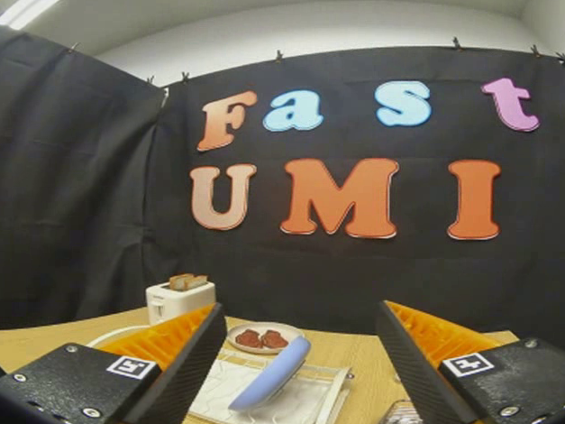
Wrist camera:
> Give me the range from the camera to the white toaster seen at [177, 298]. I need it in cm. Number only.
66.8
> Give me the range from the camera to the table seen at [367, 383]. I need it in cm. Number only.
49.5
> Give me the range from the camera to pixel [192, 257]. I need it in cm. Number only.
103.3
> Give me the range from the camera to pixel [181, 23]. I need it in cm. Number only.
155.5
